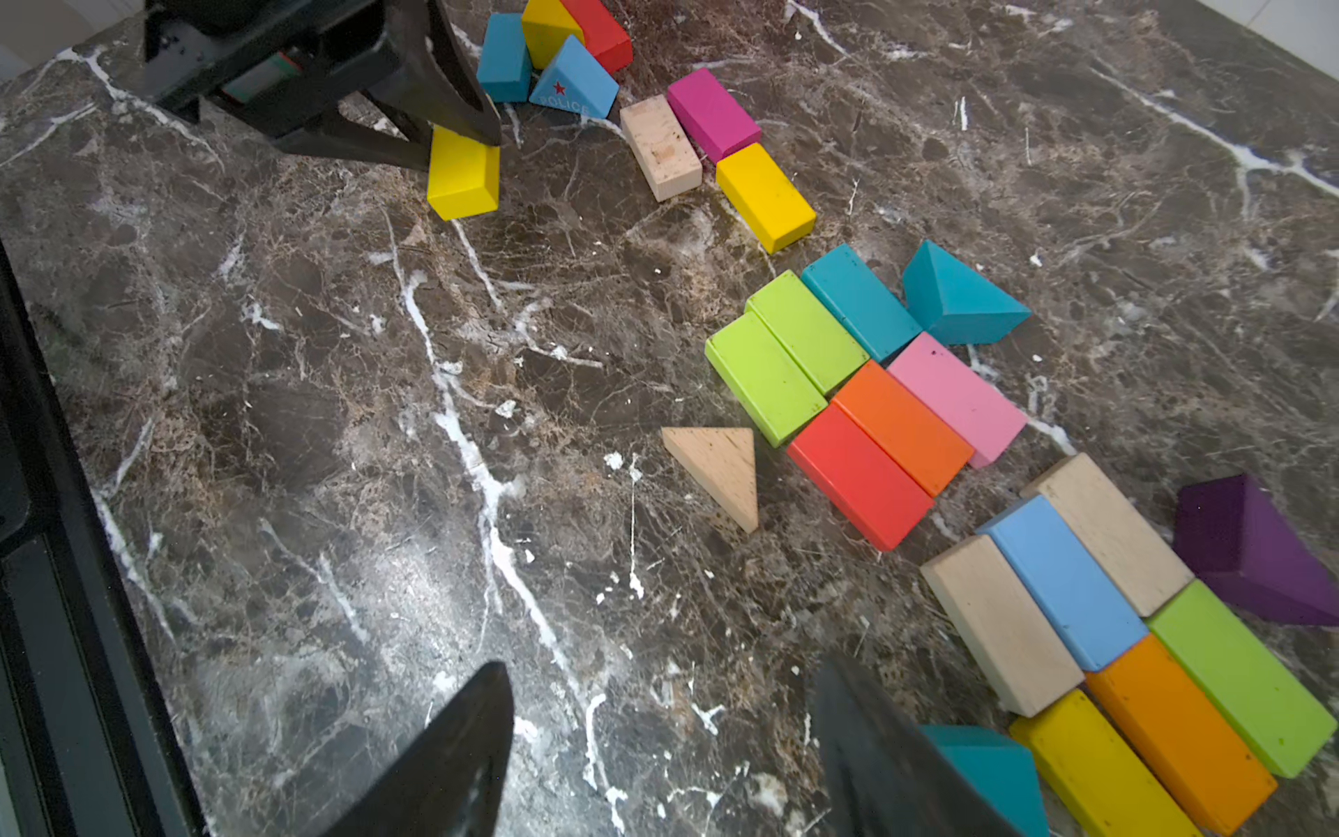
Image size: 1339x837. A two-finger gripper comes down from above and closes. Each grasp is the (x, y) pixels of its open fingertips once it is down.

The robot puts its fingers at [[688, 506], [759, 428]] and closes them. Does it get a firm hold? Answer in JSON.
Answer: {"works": true}

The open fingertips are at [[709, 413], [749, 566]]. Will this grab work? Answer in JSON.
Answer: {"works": true}

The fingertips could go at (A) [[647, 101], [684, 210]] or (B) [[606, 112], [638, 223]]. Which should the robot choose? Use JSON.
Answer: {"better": "A", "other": "slips"}

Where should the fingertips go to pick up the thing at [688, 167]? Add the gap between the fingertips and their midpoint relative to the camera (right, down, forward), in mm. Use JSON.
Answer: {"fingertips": [[612, 121], [676, 209]], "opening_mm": 77, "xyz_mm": [-15, -144, 287]}

